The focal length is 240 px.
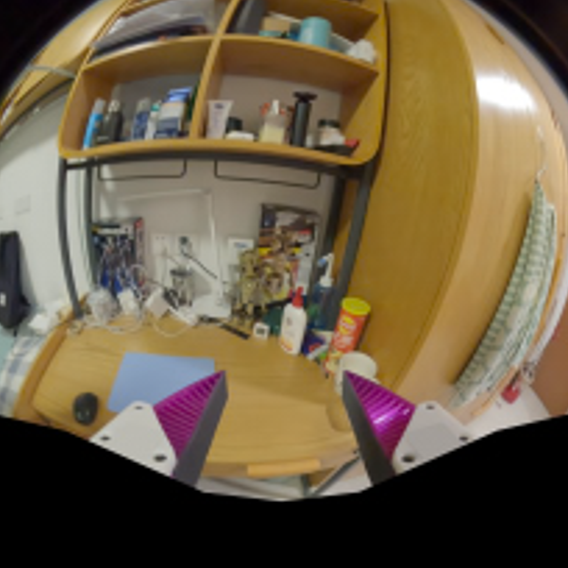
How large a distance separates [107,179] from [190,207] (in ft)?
1.182

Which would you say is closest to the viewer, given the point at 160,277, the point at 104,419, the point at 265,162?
the point at 104,419

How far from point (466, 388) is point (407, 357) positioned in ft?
1.003

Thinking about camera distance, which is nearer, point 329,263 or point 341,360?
point 341,360

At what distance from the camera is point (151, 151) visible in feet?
1.695

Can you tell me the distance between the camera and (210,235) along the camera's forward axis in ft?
2.626

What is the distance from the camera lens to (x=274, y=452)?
0.406 m

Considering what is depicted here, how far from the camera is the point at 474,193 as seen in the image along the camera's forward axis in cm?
26.9

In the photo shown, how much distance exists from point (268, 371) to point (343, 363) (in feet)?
0.648

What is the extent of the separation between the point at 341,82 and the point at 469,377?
0.927 meters

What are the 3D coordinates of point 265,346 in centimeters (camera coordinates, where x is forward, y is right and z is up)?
(70.9, -5.4, -18.6)

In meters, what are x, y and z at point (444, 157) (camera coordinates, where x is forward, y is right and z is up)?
(0.317, 0.286, 0.224)

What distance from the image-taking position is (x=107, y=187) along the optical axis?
2.130ft

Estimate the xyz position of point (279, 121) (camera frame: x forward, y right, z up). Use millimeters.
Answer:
(444, -8, 354)

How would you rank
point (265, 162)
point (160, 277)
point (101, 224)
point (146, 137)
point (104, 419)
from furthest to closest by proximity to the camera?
1. point (160, 277)
2. point (101, 224)
3. point (265, 162)
4. point (146, 137)
5. point (104, 419)

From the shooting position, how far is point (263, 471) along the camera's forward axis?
38.0cm

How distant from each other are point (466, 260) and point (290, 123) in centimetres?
47.6

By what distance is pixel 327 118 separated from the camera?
0.651 m

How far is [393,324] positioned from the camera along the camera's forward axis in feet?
1.614

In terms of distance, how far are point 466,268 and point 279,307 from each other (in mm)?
632

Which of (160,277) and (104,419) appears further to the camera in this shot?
(160,277)

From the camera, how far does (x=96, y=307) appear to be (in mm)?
616

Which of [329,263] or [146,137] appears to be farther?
[329,263]
